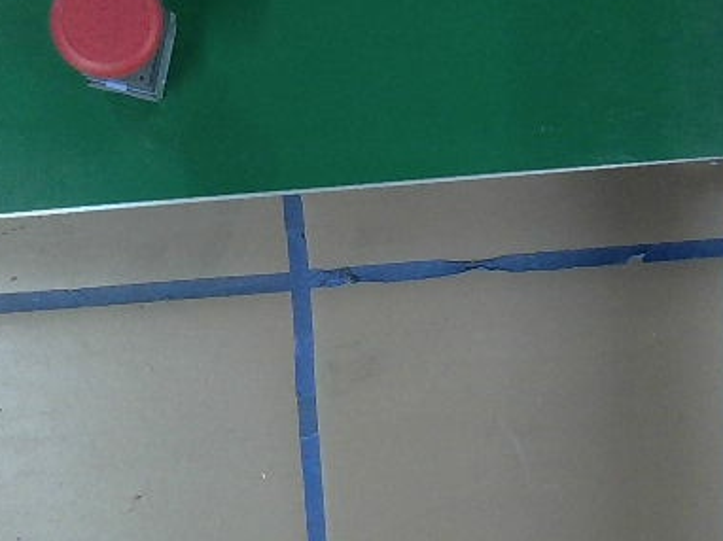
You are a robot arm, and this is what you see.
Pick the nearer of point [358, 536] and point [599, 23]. point [599, 23]
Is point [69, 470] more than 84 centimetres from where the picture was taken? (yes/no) No.
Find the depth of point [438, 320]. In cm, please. 47.0
